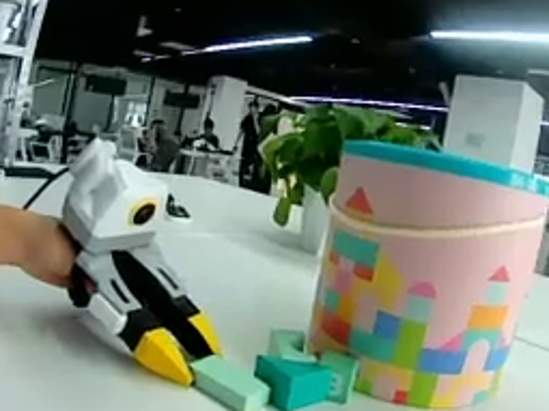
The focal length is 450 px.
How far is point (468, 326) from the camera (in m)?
0.338
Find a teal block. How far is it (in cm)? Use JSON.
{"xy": [218, 377], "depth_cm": 31.3}
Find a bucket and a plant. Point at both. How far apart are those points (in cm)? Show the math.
Bucket: at (433, 235), depth ≈ 32.8 cm
Plant: at (304, 156), depth ≈ 80.1 cm
Offset across the image ≈ 17.3 cm
Depth offset = 80.1 - 32.8 = 47.3 cm
Straight-line distance = √(offset across the image² + depth offset²) = √(17.3² + 47.3²) = 50.4 cm
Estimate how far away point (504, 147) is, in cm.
493.0
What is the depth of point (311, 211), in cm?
86.8
